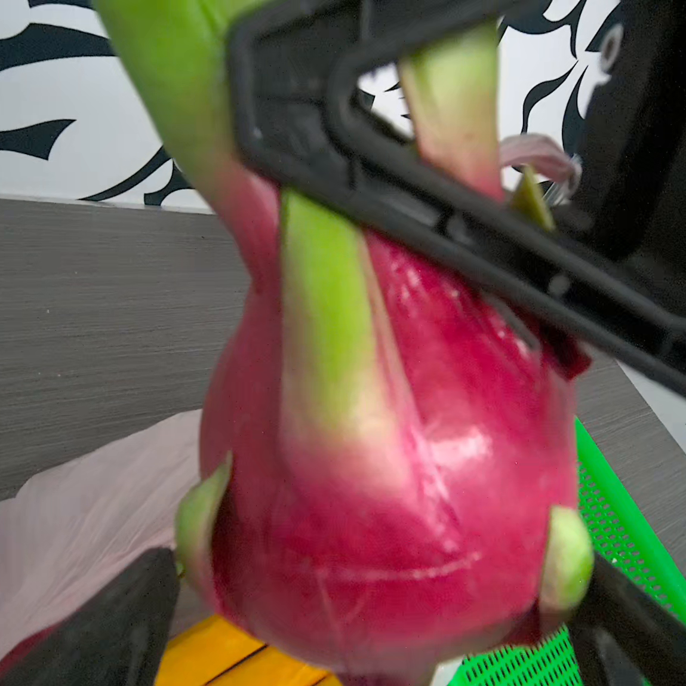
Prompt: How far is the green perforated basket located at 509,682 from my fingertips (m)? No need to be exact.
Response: Approx. 0.36 m

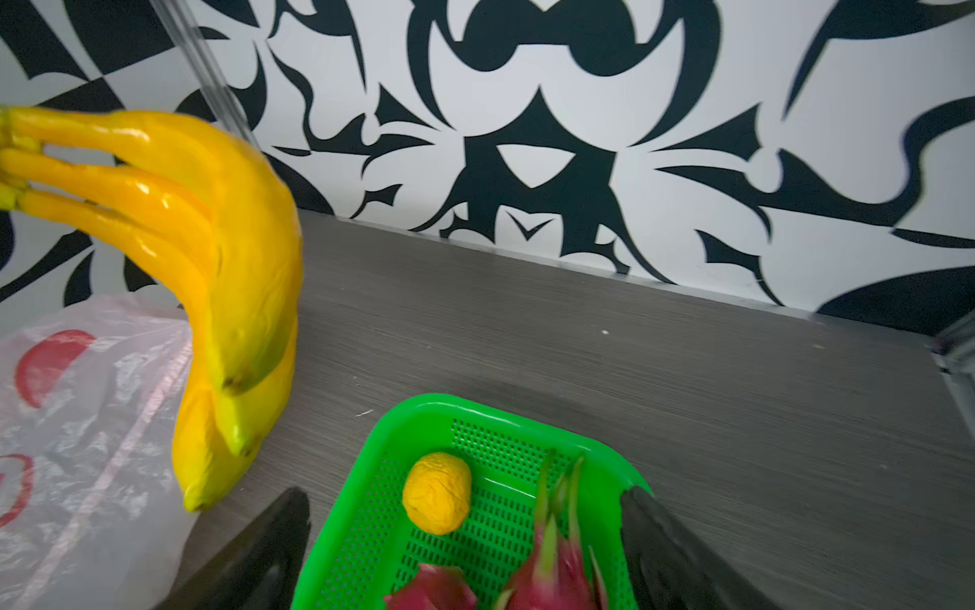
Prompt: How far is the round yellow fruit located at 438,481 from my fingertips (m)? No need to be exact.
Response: Approx. 0.26 m

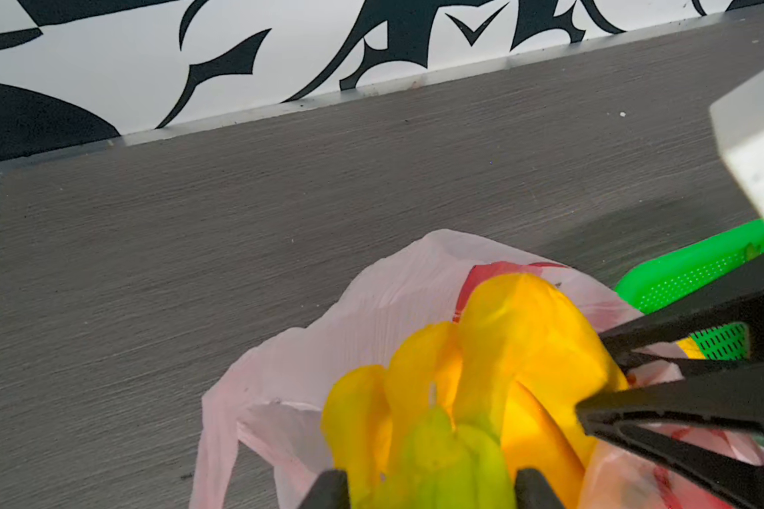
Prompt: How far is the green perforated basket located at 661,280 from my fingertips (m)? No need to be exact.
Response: Approx. 0.36 m

